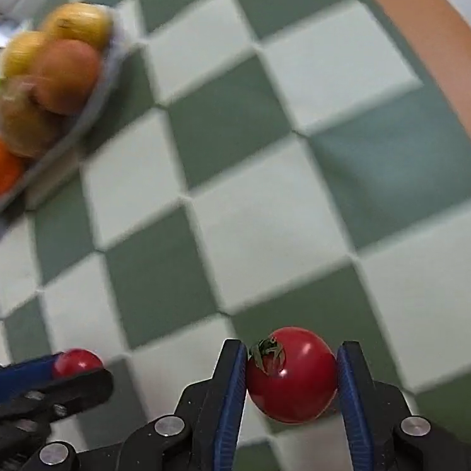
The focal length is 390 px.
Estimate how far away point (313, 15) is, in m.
0.221
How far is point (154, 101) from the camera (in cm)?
25.3
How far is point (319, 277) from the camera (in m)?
0.203
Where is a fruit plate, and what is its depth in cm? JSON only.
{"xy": [116, 53], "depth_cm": 24.2}
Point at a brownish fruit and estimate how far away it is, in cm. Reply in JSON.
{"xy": [67, 67], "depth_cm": 20.9}
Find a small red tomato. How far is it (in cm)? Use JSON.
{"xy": [291, 369], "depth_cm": 11.3}
